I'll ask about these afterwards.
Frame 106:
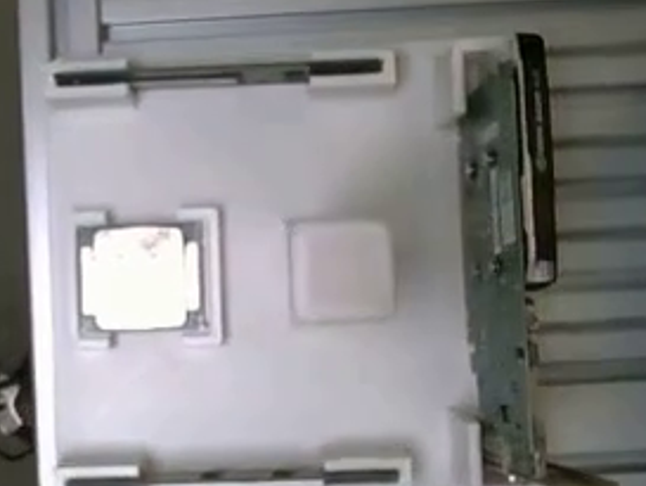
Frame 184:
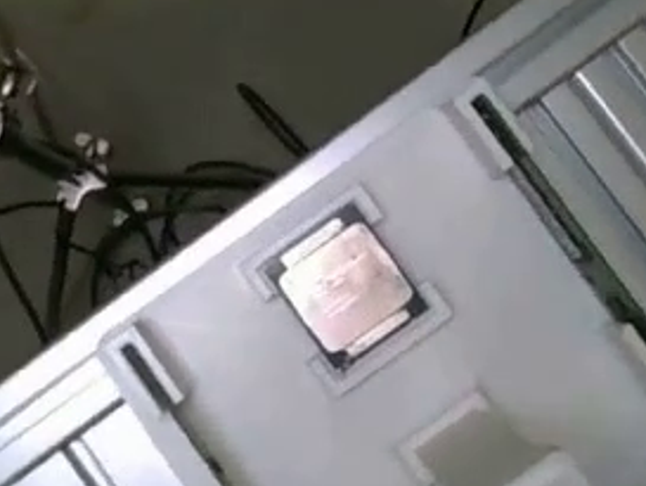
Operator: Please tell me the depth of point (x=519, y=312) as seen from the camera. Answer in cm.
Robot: 38.6
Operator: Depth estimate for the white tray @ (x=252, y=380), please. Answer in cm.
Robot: 37.9
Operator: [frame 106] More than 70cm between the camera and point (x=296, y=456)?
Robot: no
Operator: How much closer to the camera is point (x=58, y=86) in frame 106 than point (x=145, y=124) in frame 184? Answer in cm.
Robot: 86.7
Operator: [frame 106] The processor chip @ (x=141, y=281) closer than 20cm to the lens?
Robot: no
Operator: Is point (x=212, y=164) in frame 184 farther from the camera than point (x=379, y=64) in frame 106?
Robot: yes
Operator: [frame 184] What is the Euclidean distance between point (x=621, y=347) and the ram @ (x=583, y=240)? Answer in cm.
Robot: 4.7
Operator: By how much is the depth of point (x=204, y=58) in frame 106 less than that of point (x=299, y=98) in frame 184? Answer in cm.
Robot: 87.4
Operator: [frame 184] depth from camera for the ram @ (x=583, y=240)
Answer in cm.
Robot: 36.9
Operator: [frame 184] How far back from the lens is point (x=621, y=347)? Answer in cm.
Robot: 38.1
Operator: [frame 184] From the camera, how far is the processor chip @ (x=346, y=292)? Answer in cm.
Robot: 37.0
